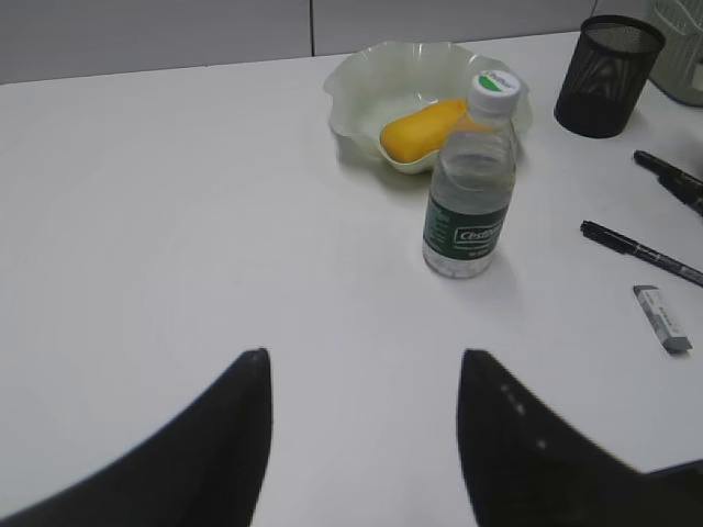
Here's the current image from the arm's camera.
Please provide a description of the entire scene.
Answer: A white tabletop is seen from above, with its left side largely empty and a grey panel behind it. A clear bottle stands in front of a pale, wavy-edged bowl holding a yellow-orange object, while a black container, dark pen-like items and a small grey and white object are on the right. Two dark gripper fingers extend into view from the bottom.
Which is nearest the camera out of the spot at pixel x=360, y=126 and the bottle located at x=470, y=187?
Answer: bottle located at x=470, y=187
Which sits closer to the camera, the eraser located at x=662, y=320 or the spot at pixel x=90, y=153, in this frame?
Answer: eraser located at x=662, y=320
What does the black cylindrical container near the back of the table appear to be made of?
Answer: Metal mesh
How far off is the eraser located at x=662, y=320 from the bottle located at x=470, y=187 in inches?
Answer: 7.2
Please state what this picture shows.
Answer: The picture shows a white table holding a clear bottle with a green label, a pale bowl with a yellow-orange object in it, a black container and several small items, with two dark gripper fingers in the foreground.
